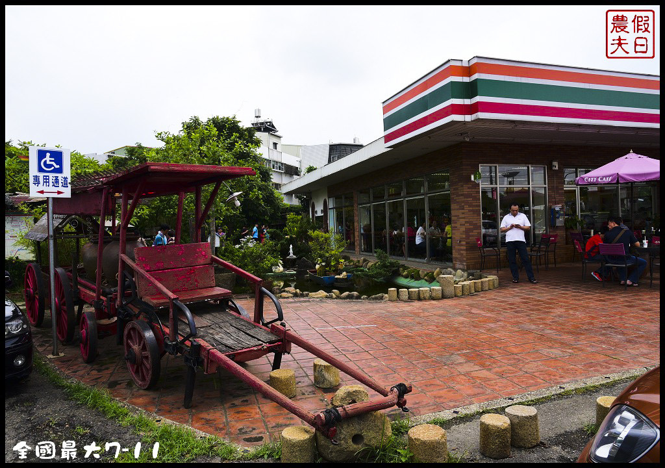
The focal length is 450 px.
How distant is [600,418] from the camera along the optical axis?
123 inches

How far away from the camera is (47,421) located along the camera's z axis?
365cm

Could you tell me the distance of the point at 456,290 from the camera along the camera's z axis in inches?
340

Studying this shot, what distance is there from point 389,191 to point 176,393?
12.0m

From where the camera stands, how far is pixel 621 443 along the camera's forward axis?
1944 mm

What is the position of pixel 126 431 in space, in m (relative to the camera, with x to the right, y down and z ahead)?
(-1.56, 1.50, 3.40)

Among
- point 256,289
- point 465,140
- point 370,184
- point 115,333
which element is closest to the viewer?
point 256,289

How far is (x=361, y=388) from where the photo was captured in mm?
3256

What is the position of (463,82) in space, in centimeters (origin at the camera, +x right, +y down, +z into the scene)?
(272, -315, 932)

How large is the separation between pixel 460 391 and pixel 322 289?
817 centimetres

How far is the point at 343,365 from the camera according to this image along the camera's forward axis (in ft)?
11.6

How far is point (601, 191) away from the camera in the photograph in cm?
1296

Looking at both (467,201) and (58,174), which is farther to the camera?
(467,201)

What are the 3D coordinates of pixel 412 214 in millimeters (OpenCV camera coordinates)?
(2480, -592, 13867)

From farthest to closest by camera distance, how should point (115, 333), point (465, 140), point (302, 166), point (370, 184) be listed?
point (302, 166) > point (370, 184) > point (465, 140) > point (115, 333)

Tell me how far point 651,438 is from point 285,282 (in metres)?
11.8

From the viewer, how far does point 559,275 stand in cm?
1023

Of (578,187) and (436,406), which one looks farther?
(578,187)

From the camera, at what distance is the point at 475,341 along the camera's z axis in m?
5.52

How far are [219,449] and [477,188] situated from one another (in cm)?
975

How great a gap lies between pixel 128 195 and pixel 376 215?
1227 centimetres

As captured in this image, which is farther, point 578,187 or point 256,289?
point 578,187

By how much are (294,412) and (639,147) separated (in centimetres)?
1441
